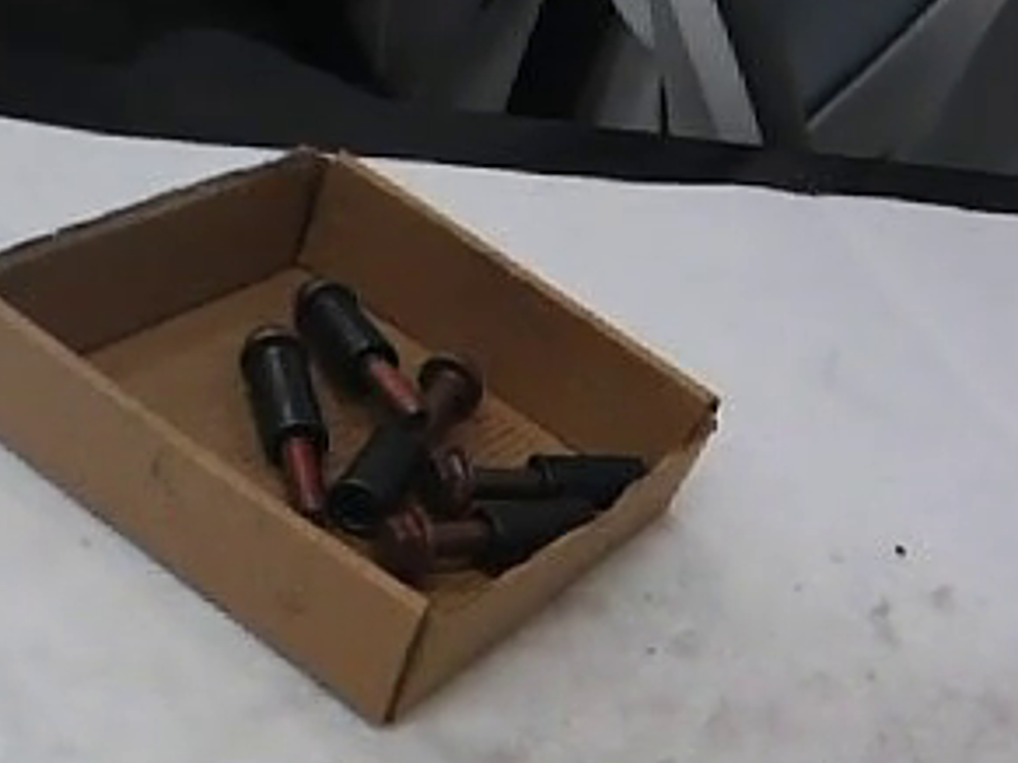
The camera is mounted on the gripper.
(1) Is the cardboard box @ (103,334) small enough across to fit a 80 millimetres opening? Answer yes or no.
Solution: no
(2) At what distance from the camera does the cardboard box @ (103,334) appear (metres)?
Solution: 0.48
